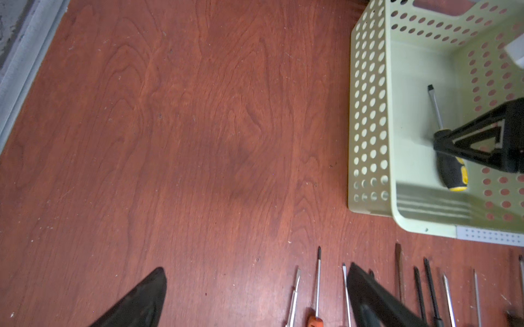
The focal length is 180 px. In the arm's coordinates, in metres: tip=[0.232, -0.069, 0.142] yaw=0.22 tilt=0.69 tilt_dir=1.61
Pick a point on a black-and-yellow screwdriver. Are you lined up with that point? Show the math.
Black-and-yellow screwdriver: at (450, 165)
Going straight down, the gripper lands at: (243, 232)
Gap right in the picture ≈ 0.287 m
Gap up in the picture ≈ 0.081 m
Picture right, in the arm's axes = (cos(yaw), sin(yaw)) = (cos(0.22), sin(0.22)) = (0.976, 0.218)
Picture up, in the arm's axes = (-sin(yaw), cos(yaw)) = (-0.218, 0.976)
Move = gap right * picture right + gap up * picture up = 0.287 * (0.976, 0.218) + 0.081 * (-0.218, 0.976) = (0.262, 0.142) m
Goal = tip + move = (0.232, -0.069) + (0.262, 0.142) = (0.494, 0.073) m
Distance to move = sqrt(0.262^2 + 0.142^2) = 0.298 m
Lined up (within 0.02 m)? 0.298 >= 0.02, so no
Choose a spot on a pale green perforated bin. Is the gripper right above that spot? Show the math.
Pale green perforated bin: at (415, 47)
Going straight down, the gripper lands at: (243, 232)
Gap right in the picture ≈ 0.286 m
Gap up in the picture ≈ 0.275 m
Picture right, in the arm's axes = (cos(yaw), sin(yaw)) = (cos(0.22), sin(0.22)) = (0.976, 0.218)
Picture up, in the arm's axes = (-sin(yaw), cos(yaw)) = (-0.218, 0.976)
Move = gap right * picture right + gap up * picture up = 0.286 * (0.976, 0.218) + 0.275 * (-0.218, 0.976) = (0.219, 0.331) m
Goal = tip + move = (0.232, -0.069) + (0.219, 0.331) = (0.451, 0.262) m
Distance to move = sqrt(0.219^2 + 0.331^2) = 0.397 m
Lined up (within 0.02 m)? 0.397 >= 0.02, so no
